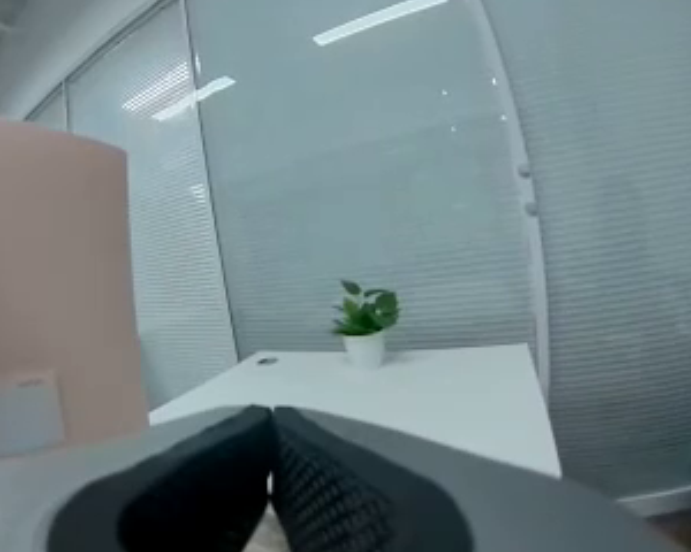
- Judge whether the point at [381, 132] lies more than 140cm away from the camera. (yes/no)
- no
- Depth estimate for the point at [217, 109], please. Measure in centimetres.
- 122.8cm
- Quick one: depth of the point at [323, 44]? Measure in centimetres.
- 105.3cm
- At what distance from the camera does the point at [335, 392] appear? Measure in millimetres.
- 786mm
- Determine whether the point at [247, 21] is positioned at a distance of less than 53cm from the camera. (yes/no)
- no
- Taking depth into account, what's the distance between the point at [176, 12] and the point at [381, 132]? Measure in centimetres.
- 119.9cm
